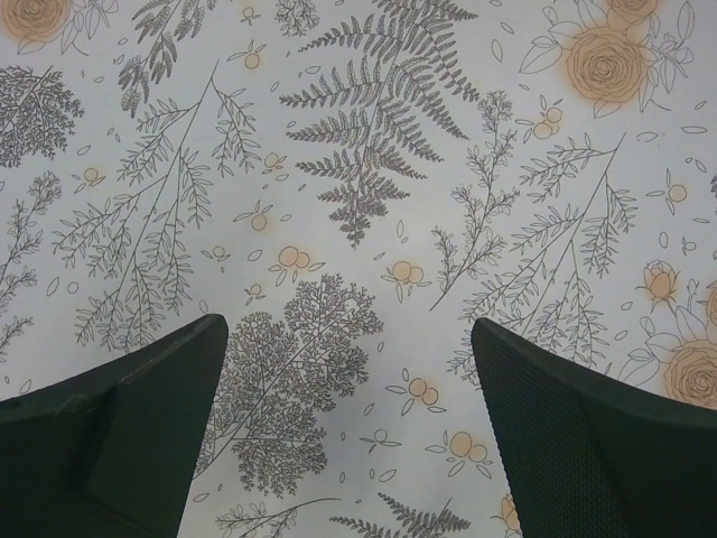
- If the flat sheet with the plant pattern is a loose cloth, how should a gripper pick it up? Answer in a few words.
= Gently pinch up a fold
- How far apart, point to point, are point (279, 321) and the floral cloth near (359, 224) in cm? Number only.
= 6.6
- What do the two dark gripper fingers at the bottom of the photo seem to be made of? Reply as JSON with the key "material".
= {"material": "plastic or rubber"}
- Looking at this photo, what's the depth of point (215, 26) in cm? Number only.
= 23.8
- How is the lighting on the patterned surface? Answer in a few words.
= Soft and rather dim
